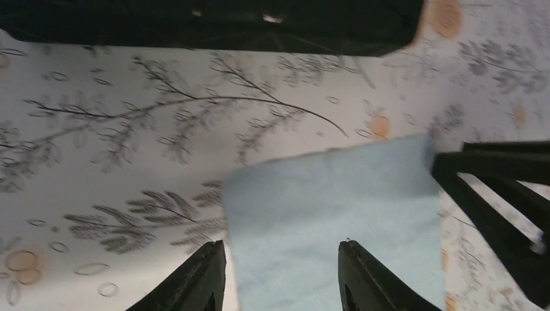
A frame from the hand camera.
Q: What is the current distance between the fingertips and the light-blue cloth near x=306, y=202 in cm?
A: 5.6
